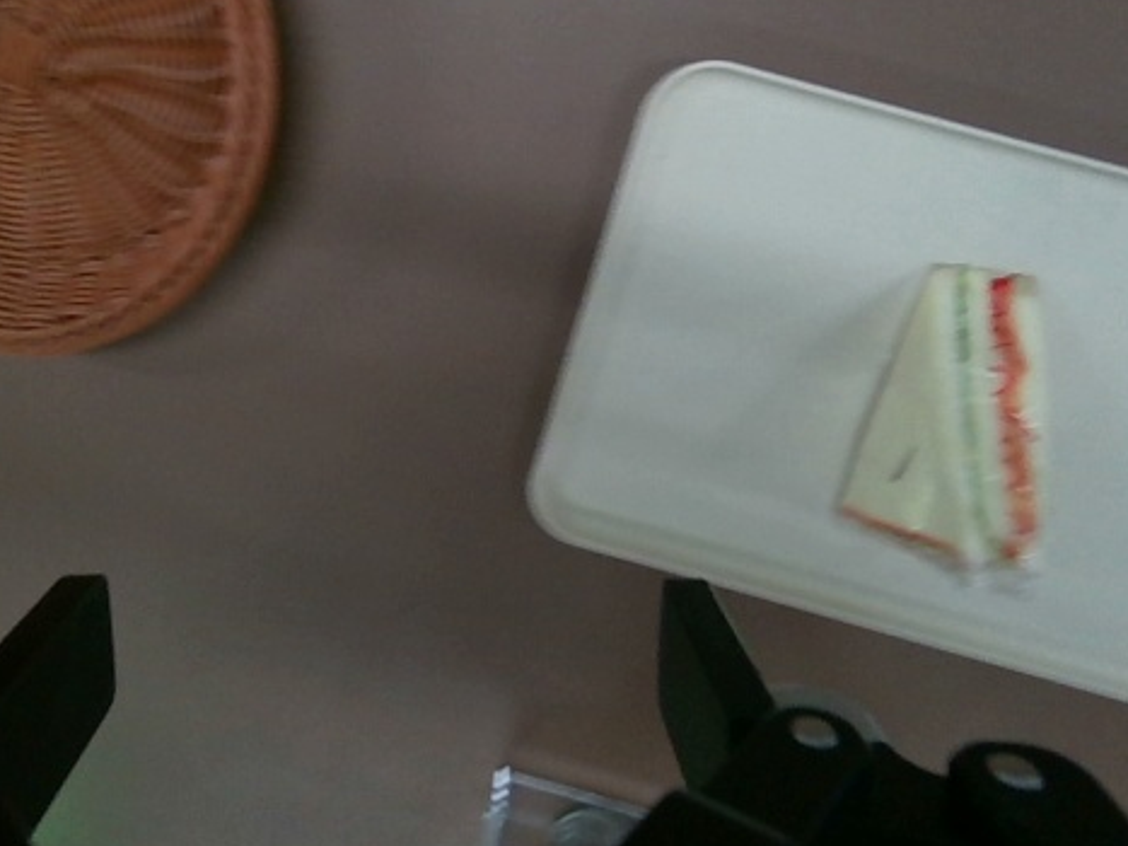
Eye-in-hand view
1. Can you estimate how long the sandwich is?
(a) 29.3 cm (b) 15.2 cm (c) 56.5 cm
(b)
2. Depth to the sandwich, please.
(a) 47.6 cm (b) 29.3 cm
(a)
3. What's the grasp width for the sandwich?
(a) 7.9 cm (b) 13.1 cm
(a)
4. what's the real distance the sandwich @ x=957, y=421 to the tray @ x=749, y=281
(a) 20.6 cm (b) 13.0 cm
(b)
